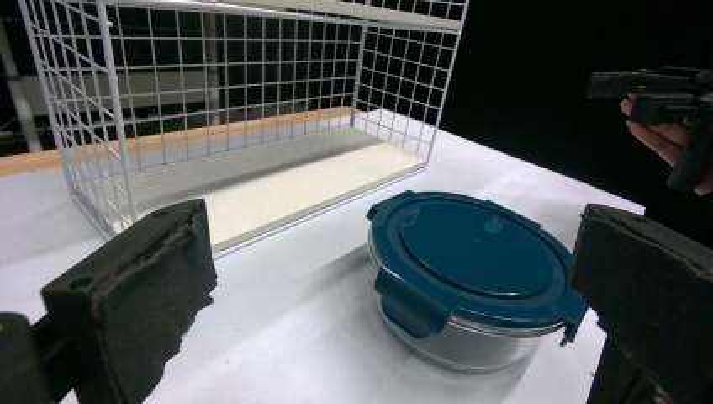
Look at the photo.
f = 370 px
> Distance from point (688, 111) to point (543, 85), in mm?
492mm
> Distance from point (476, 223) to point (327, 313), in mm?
133mm
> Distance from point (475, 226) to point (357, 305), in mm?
108mm
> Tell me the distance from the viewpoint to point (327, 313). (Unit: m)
0.268m
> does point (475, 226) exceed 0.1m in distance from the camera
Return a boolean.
True
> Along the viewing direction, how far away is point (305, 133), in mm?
579mm
